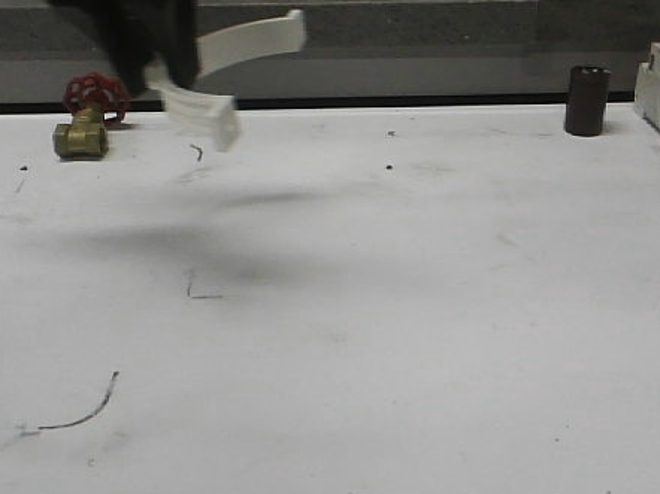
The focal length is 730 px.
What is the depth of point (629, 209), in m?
0.489
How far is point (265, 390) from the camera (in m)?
0.337
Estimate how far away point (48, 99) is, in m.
0.668
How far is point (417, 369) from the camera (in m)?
0.348
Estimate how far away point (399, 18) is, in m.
0.618
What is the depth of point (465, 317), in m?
0.383
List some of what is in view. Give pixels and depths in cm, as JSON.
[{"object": "brass valve red handwheel", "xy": [96, 102], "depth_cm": 59.8}, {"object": "dark brown pipe coupling", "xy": [589, 85], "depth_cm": 57.4}]
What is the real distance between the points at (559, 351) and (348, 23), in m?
0.352
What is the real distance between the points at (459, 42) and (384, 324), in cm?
31.8
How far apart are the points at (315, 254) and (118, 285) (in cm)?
11.4
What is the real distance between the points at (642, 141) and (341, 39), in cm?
26.1
